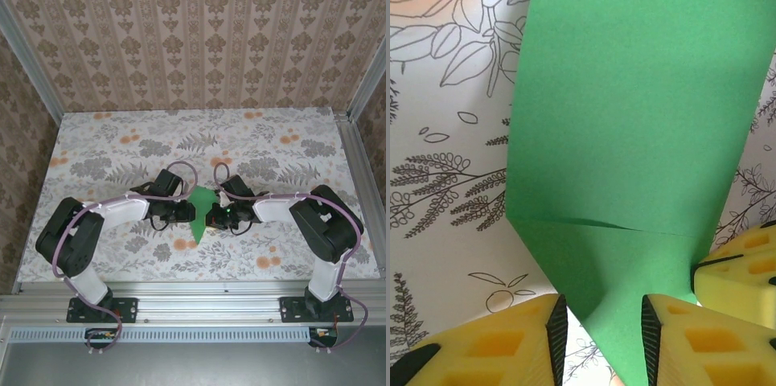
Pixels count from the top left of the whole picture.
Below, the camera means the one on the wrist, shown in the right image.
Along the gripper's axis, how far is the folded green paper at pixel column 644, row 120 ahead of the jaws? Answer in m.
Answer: 0.042 m.
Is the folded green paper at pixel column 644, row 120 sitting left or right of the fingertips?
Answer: Right.
